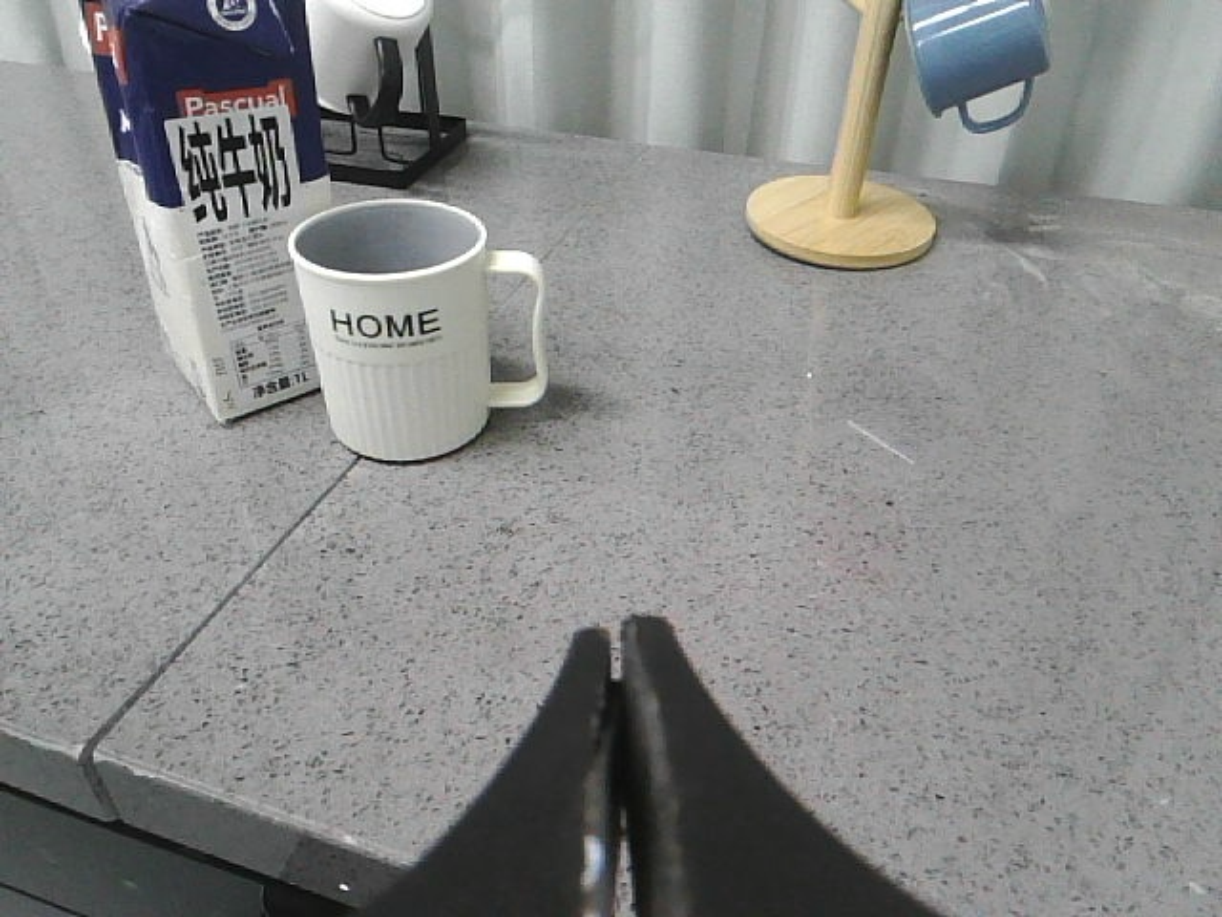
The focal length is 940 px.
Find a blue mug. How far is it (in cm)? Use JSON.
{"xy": [978, 54], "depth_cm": 53.5}
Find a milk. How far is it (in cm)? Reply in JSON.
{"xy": [207, 199], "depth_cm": 39.3}
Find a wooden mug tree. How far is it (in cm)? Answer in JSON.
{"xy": [844, 191], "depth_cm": 62.7}
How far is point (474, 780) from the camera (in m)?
0.30
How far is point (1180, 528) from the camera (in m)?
0.41
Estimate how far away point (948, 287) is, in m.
0.58
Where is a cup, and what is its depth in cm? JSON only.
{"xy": [405, 325], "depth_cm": 38.7}
